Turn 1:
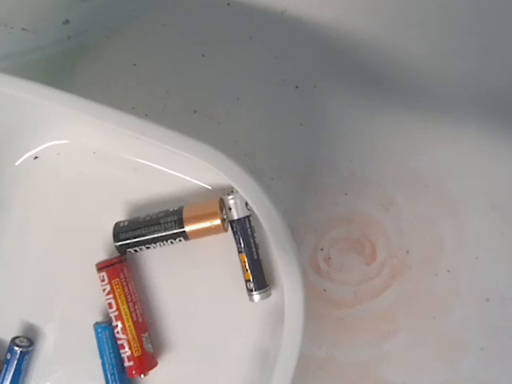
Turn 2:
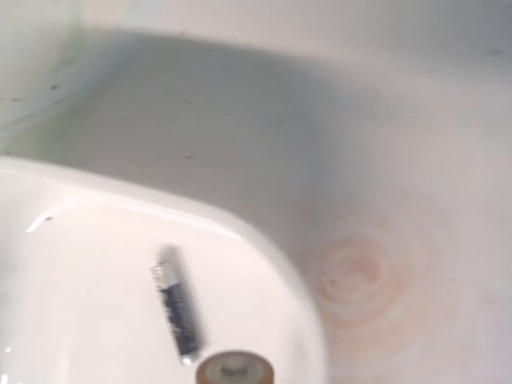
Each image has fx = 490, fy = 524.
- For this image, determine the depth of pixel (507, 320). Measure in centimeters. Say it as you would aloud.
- twenty-one centimetres
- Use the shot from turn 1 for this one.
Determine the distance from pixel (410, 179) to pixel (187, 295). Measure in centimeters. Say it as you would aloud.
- eleven centimetres
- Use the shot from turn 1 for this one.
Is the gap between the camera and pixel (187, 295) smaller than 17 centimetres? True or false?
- false
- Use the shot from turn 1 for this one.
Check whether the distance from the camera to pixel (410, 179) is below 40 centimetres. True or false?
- true
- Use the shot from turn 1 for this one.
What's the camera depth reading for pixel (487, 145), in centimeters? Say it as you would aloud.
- twenty centimetres
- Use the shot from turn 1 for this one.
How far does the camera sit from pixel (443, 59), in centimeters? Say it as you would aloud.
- twenty centimetres
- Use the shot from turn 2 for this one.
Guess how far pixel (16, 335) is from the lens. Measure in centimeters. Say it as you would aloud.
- twenty-five centimetres
